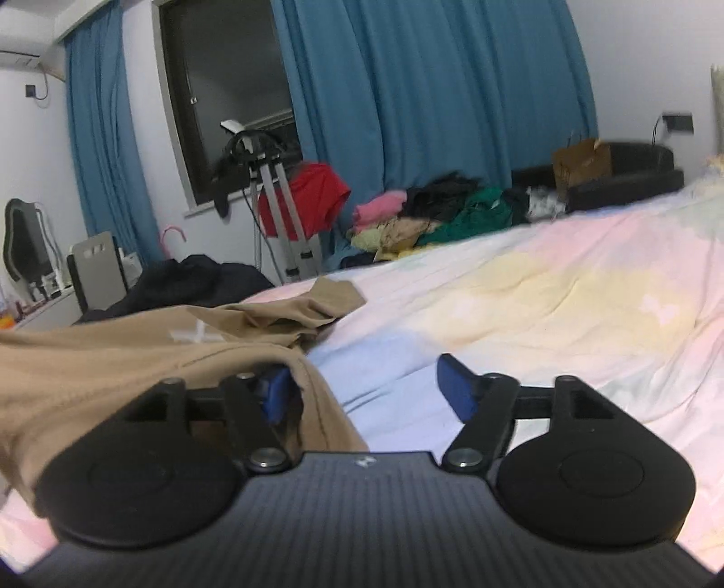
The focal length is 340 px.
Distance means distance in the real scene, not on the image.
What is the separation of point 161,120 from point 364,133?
1.284 meters

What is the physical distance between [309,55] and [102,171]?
4.854 ft

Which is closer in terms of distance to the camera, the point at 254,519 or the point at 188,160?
the point at 254,519

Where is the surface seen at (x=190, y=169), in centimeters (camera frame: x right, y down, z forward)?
(-106.8, -69.0, 173.1)

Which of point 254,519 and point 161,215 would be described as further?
point 161,215

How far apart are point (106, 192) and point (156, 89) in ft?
2.364

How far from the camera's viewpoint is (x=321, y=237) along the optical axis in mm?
1433

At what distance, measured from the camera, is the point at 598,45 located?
1.207m

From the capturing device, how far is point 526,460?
52mm

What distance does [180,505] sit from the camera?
0.039 m

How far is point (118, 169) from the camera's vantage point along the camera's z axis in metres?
1.591

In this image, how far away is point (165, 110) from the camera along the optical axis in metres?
1.575

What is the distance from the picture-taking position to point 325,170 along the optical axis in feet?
4.241

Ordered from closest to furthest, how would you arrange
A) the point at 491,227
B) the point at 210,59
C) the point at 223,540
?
the point at 223,540
the point at 491,227
the point at 210,59

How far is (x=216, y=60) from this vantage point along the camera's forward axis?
1537mm

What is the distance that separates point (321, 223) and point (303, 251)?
0.443 feet

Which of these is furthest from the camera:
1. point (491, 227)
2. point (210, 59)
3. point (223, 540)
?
point (210, 59)

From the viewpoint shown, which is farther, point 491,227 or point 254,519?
point 491,227

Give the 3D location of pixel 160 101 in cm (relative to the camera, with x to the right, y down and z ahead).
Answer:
(-127.6, -112.4, 155.1)

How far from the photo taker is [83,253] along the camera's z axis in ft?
3.362

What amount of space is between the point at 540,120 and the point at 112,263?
7.460ft

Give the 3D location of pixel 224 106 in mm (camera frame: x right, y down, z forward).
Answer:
(-842, -1046, 1639)

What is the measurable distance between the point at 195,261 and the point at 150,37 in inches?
80.39
